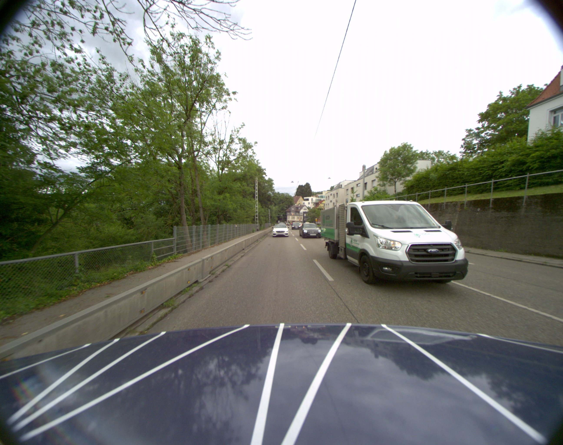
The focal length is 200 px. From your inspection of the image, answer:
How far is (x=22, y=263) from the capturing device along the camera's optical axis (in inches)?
180

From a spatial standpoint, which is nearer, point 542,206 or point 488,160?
point 542,206

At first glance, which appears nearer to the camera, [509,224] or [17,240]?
[17,240]

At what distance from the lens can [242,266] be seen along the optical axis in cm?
785

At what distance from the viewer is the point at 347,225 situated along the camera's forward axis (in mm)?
7299

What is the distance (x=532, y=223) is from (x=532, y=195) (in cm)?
245

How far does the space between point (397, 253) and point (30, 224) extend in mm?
9055

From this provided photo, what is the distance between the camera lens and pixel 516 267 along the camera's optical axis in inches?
315

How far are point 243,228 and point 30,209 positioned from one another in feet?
57.6

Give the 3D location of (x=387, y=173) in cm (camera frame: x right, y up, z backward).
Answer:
(1442, 707, -2710)

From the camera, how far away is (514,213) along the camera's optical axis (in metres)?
10.3

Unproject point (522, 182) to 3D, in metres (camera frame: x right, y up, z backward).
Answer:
(14.60, 2.55, -12.05)

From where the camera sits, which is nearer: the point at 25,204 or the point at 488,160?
the point at 25,204

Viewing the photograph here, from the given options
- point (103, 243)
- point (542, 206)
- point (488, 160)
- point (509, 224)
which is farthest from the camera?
point (103, 243)

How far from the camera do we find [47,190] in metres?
3.93

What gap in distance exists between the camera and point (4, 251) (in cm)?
429

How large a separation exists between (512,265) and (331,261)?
24.7 ft

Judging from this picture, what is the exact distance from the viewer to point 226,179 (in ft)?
74.2

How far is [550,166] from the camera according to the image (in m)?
10.6

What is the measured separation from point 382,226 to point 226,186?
54.3ft

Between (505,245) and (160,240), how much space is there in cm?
3221

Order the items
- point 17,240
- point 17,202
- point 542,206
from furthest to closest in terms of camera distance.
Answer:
point 542,206 → point 17,240 → point 17,202

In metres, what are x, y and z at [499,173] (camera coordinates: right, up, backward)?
(14.28, 3.37, -13.03)
